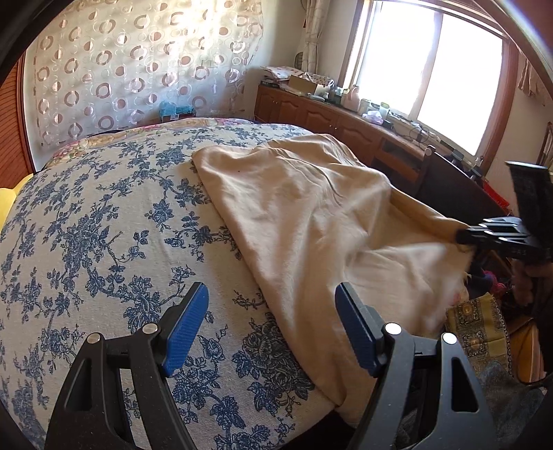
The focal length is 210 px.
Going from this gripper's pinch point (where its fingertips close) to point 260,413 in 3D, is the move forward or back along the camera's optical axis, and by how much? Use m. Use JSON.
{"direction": "back", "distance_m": 0.036}

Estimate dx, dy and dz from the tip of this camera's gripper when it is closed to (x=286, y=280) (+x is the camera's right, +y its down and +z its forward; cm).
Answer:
(1.1, 0.0, 2.2)

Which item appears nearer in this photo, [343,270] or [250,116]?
[343,270]

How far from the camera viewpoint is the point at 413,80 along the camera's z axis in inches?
42.64

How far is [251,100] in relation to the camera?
192.6cm

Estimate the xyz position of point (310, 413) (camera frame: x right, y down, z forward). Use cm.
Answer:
(2.4, 11.4, 9.8)

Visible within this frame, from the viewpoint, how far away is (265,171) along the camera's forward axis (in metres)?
0.256

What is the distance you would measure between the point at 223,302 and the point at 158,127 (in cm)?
132.2

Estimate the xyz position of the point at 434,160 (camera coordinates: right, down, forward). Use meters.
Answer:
(0.613, -0.271, 0.594)

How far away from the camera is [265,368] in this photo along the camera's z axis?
11.8 centimetres

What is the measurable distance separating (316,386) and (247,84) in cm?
232.9

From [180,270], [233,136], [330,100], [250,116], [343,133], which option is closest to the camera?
[180,270]

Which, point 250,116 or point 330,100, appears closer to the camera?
point 330,100

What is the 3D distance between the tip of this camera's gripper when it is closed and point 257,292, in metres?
0.031

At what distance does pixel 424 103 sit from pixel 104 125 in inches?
104.93

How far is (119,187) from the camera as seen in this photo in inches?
8.30

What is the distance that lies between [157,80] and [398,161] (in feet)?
6.557

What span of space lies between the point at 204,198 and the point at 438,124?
178.5 cm

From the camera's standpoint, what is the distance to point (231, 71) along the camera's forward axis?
5.187 feet

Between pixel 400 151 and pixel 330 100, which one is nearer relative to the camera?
pixel 400 151

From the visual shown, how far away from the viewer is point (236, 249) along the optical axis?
0.183 m

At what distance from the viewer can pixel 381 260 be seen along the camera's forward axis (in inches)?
6.95

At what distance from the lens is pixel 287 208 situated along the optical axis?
210mm

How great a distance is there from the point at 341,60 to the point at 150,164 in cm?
206.9

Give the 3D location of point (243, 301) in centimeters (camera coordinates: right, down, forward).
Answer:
(-2.1, 5.0, 15.0)

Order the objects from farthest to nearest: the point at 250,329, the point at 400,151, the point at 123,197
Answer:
1. the point at 400,151
2. the point at 123,197
3. the point at 250,329

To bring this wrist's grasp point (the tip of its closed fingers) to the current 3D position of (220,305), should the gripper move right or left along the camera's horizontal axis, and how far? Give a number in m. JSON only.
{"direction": "left", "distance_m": 0.036}
